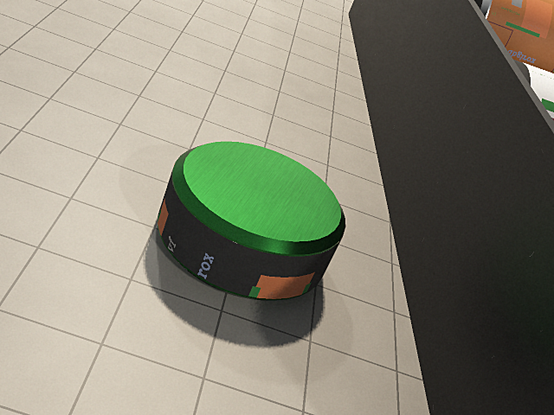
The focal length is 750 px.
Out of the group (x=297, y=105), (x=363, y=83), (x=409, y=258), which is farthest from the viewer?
(x=363, y=83)

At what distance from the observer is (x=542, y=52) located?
0.53 meters

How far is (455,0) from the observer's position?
0.44 meters

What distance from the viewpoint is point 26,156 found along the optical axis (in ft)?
1.19

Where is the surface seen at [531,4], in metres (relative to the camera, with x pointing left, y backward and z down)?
(-0.179, -0.526, -0.143)

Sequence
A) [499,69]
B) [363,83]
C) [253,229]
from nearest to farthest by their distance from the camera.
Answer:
[253,229], [499,69], [363,83]

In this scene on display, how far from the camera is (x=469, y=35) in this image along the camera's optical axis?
1.307 feet

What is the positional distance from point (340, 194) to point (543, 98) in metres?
0.16

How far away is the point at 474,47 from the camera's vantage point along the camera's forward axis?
0.39m

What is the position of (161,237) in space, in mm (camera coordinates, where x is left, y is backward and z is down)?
(53, -341, 14)

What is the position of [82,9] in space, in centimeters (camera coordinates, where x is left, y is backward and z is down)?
(13.7, -52.7, -13.9)

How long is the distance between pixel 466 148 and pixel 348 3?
44.7cm

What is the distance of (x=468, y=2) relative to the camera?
415mm

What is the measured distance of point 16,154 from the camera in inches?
14.25

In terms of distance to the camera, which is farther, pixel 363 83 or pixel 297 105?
pixel 363 83

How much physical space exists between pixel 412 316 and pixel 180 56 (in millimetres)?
260

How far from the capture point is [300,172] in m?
0.37

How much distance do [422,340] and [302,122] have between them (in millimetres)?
204

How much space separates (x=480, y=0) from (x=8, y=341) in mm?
401

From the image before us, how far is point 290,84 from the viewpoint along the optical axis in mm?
547

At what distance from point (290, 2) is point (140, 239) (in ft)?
1.40

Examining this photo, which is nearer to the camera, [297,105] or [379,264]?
[379,264]

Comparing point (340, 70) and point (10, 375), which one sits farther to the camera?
point (340, 70)
